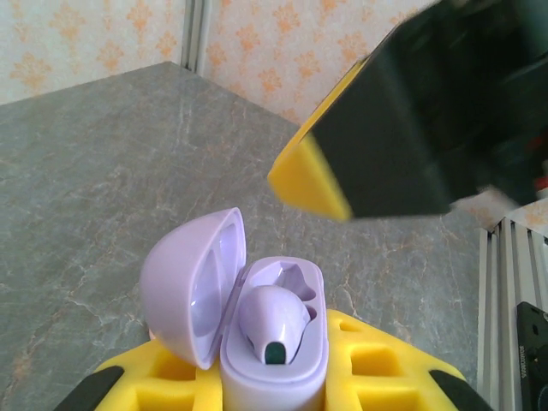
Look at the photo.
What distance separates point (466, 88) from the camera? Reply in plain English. The z-distance from the camera to point (466, 88) is 104 mm.
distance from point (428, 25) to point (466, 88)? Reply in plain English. distance from point (428, 25) to point (466, 88) is roughly 23 mm
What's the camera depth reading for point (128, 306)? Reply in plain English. Point (128, 306) sits 314 mm from the camera.
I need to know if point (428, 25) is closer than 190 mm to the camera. yes
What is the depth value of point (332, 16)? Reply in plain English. The camera's distance to point (332, 16) comes out to 596 mm.
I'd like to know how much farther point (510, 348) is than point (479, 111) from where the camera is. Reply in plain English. Taking point (479, 111) as the reference, point (510, 348) is farther away by 295 mm.
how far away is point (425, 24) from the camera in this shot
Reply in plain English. The camera's distance to point (425, 24) comes out to 100 mm.
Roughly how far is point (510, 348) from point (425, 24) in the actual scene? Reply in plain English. Point (510, 348) and point (425, 24) sit about 445 mm from each other.
